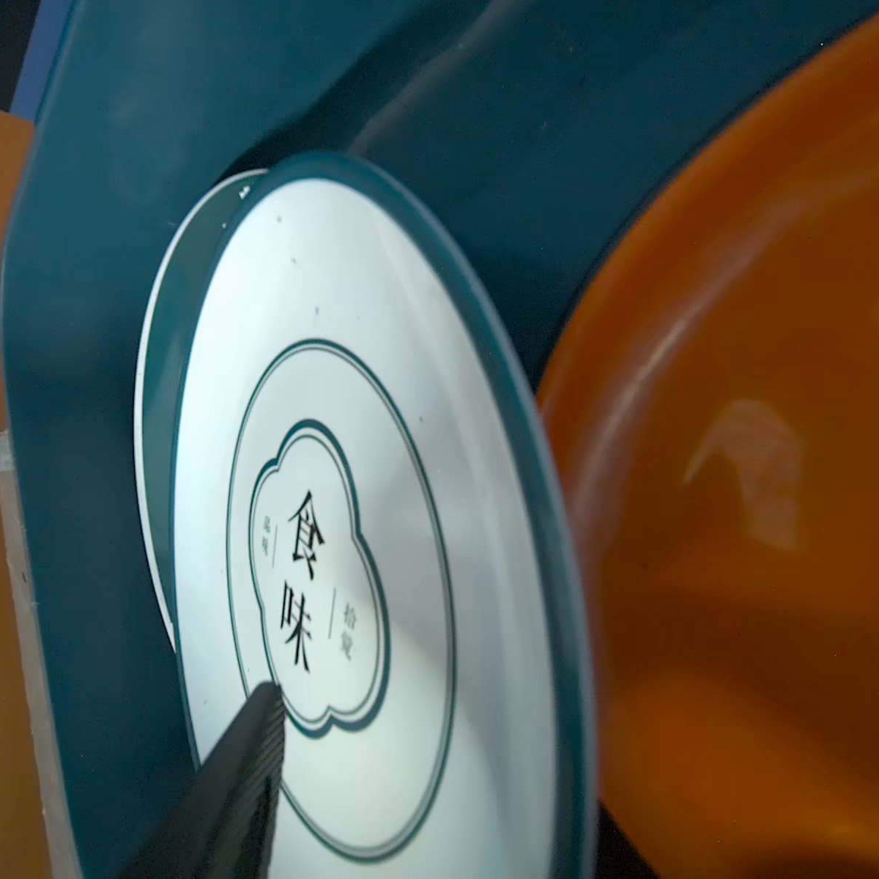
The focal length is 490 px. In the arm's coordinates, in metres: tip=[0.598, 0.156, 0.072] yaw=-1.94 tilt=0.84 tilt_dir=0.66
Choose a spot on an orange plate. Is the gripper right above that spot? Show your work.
Orange plate: at (840, 495)
Spot straight below the gripper: (413, 685)
Error right in the picture ≈ 0.063 m
Error up in the picture ≈ 0.040 m
Picture right, in the arm's axes = (cos(yaw), sin(yaw)) = (cos(-1.94), sin(-1.94)) = (-0.361, -0.933)
Picture up, in the arm's axes = (-sin(yaw), cos(yaw)) = (0.933, -0.361)
Move = error right · picture right + error up · picture up = 0.063 · (-0.361, -0.933) + 0.040 · (0.933, -0.361) = (0.015, -0.073) m
New position = tip + move = (0.598, 0.156) + (0.015, -0.073) = (0.613, 0.083) m
Length of the move = √(0.015² + (-0.073)²) = 0.075 m
Lined up (within 0.02 m)? 0.075 ≥ 0.02, so no
